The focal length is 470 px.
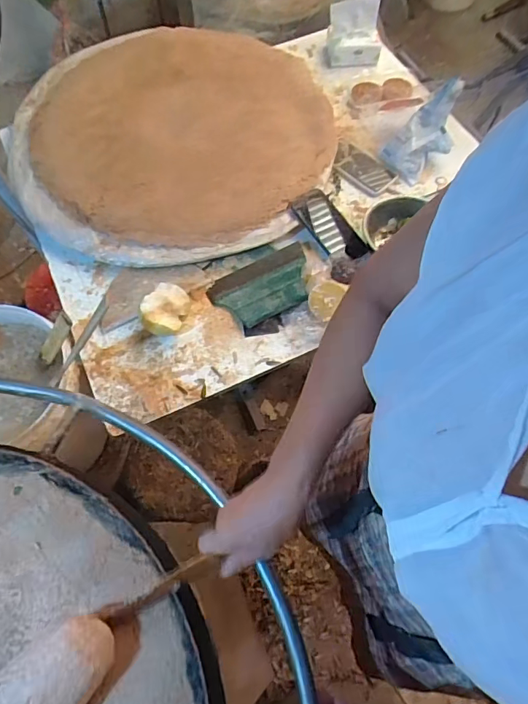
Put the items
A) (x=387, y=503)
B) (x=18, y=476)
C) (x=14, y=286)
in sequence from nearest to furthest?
1. (x=387, y=503)
2. (x=18, y=476)
3. (x=14, y=286)

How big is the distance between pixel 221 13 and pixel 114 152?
113.1 centimetres

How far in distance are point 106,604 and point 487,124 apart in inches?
58.46

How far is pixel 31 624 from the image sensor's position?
466 mm

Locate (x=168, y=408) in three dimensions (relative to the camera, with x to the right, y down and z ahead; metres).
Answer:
(-0.156, 0.093, 0.766)

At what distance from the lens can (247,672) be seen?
1.039 metres

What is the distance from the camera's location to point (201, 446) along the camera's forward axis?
1.161 m

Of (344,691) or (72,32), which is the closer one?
(344,691)

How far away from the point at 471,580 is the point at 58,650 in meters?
0.351

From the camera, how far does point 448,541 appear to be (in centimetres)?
29.4

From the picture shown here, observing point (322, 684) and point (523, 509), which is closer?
point (523, 509)

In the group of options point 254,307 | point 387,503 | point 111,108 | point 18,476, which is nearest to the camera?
point 387,503

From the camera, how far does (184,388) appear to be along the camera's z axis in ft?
2.575

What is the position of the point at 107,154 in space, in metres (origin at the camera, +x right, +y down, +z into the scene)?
(-0.315, -0.397, 0.942)

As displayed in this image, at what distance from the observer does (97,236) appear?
88.4 centimetres

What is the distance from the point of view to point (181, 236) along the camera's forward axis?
873 millimetres

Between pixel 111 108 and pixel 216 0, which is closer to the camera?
pixel 111 108

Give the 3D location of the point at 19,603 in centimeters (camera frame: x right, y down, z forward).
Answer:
(-24.8, 25.5, 47.5)

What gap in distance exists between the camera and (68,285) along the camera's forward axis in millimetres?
884

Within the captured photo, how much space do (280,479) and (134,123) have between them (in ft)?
2.764

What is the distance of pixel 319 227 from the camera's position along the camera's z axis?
0.982m

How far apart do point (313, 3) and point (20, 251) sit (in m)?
1.431

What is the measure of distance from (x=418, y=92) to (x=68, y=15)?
5.427 ft
